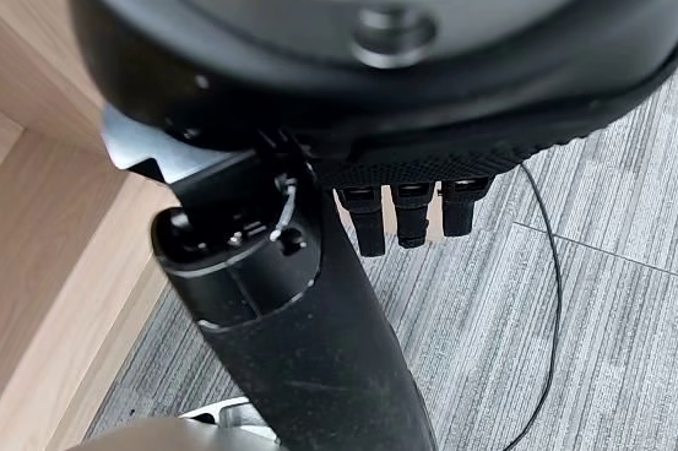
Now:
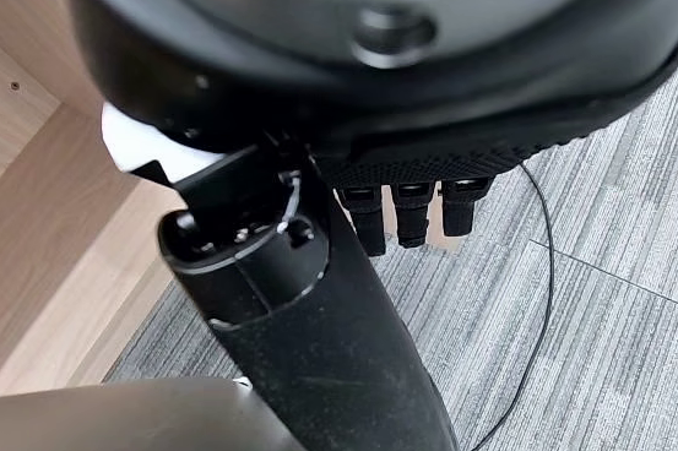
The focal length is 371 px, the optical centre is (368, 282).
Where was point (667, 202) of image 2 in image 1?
[646, 171]
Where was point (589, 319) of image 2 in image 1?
[578, 295]
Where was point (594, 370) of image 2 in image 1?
[587, 346]
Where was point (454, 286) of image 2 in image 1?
[443, 276]
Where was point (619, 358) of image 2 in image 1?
[611, 331]
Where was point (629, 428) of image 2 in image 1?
[626, 398]
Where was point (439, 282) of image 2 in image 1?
[428, 273]
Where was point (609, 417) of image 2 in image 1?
[606, 390]
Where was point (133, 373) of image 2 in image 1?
[130, 395]
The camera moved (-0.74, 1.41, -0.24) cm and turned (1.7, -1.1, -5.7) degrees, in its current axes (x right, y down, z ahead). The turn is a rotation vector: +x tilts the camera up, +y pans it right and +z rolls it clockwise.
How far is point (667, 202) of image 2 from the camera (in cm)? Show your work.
Match in image 1: (646, 171)
Lens distortion: small
Without the rotation = (646, 171) rotated by (-1.7, 1.1, 5.7) degrees = (664, 210)
Shift in y = 210 - 202 = 8 px, too small to triangulate
Depth by eye ≈ 65.4 cm
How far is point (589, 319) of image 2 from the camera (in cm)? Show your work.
Match in image 1: (578, 295)
Lens distortion: small
Without the rotation = (578, 295) rotated by (-1.7, 1.1, 5.7) degrees = (585, 328)
Shift in y = 328 - 319 = 9 px, too small to triangulate
Depth by eye ≈ 61.3 cm
